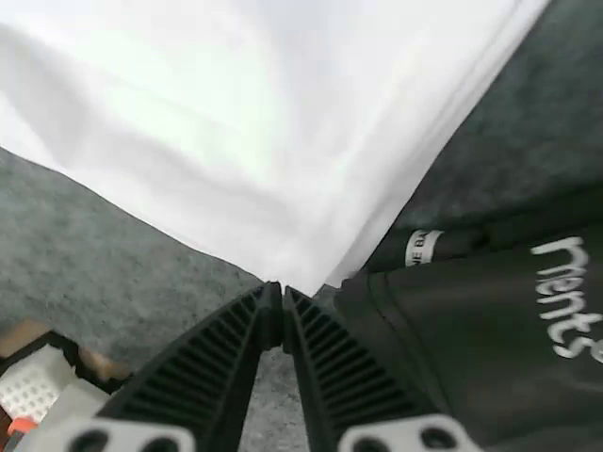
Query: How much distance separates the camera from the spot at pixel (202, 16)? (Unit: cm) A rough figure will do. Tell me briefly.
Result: The range from the camera to the spot at pixel (202, 16) is 13 centimeters.
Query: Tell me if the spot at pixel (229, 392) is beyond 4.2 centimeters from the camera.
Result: Yes
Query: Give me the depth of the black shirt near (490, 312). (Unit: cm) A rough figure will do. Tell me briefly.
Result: The range from the camera to the black shirt near (490, 312) is 16 centimeters.
